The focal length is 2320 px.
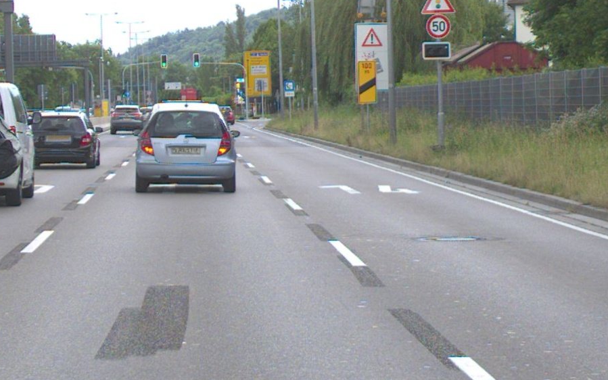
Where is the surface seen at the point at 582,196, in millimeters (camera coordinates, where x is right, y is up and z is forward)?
(4163, -91, 34745)

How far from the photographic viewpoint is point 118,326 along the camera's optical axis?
16.1 m

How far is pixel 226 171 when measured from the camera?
39.4 m

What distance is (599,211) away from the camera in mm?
32197

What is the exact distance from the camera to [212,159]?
1546 inches

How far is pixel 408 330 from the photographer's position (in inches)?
617

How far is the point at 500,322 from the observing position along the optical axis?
16.4m

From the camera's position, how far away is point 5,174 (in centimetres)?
3260

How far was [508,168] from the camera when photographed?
45.0 meters

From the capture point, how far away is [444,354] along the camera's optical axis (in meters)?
14.3
